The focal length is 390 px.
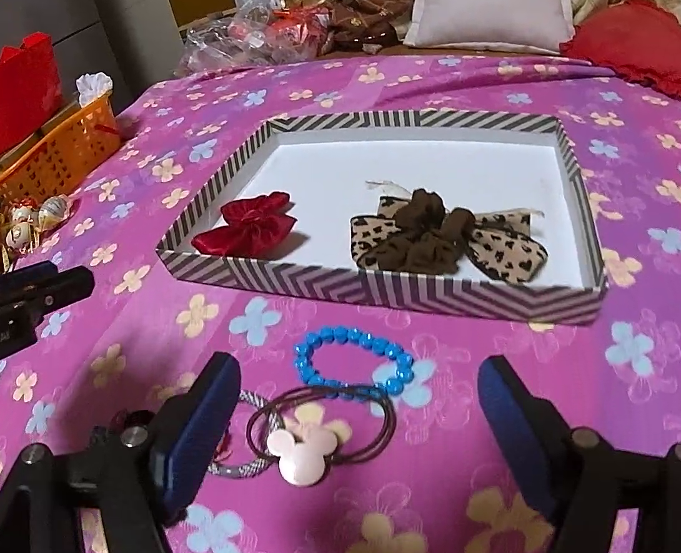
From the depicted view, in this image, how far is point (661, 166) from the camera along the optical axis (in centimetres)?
27.9

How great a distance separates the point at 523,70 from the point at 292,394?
0.51 metres

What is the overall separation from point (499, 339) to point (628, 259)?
0.13m

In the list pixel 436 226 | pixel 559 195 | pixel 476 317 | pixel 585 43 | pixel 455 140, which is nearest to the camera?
pixel 476 317

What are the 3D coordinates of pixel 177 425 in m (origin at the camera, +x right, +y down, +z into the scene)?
(-0.038, 0.035, 0.079)

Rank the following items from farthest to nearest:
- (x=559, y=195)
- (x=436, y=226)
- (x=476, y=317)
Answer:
(x=559, y=195)
(x=436, y=226)
(x=476, y=317)

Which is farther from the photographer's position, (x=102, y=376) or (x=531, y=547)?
(x=102, y=376)

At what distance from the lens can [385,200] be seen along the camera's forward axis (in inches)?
11.28

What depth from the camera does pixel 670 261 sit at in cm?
20.8

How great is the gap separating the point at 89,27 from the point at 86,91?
2.951 feet

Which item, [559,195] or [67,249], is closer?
[559,195]

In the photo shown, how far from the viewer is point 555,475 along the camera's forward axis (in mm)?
64

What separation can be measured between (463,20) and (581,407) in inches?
33.39

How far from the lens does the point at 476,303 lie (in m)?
0.21

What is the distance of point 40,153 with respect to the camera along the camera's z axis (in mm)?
472

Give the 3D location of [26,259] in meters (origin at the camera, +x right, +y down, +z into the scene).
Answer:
(-0.473, -0.017, 0.431)

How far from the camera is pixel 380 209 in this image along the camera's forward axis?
0.29 metres

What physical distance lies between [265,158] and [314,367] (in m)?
0.28

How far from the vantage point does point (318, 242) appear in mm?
304

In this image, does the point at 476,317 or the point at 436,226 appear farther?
the point at 436,226

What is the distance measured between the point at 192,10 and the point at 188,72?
55.2cm

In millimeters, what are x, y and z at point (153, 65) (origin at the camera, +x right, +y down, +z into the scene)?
(-887, -966, 1429)

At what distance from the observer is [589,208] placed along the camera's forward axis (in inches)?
8.53
